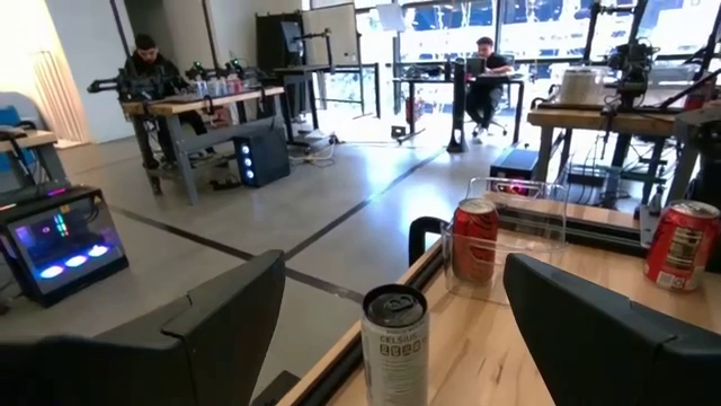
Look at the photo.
The gap from the gripper tips to the silver can at (394, 331) is around 18.6 cm.
